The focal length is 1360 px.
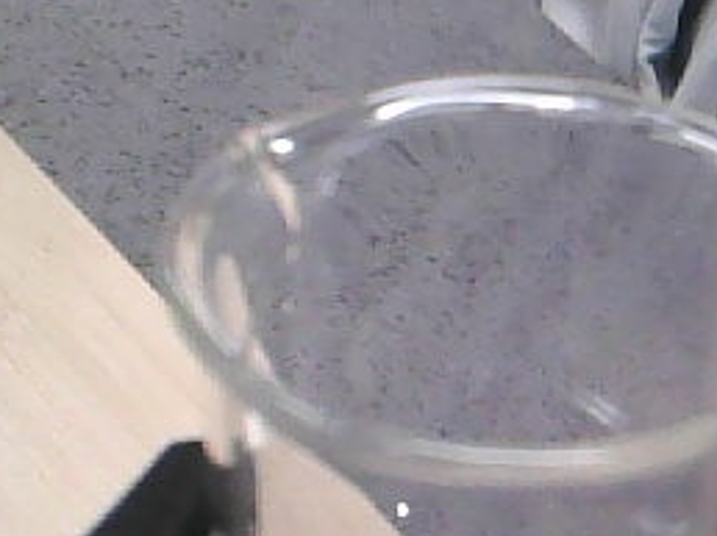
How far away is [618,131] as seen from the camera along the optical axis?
111mm

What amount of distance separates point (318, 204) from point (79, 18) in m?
0.38

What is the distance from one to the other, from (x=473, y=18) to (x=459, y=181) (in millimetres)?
506

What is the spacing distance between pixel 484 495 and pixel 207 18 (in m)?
0.43

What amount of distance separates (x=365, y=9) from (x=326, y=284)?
46.6 centimetres

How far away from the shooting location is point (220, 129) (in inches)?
18.19

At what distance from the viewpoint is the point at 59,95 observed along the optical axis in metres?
0.43

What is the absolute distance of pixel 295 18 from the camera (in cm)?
53.4

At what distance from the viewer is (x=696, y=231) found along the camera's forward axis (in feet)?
0.37

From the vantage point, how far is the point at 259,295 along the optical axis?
105 mm

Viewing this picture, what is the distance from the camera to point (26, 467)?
12.29 inches

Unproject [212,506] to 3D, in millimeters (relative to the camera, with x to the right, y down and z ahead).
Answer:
(-11, 17, 104)

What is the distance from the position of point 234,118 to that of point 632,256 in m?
0.36

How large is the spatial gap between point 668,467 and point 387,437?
25mm

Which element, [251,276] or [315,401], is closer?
[251,276]

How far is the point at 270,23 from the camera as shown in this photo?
522mm

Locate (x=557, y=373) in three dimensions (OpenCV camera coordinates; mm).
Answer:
(18, 10, 123)

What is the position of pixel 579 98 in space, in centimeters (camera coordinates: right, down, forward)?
(2.0, -1.5, 11.9)

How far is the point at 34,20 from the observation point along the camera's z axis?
17.83 inches
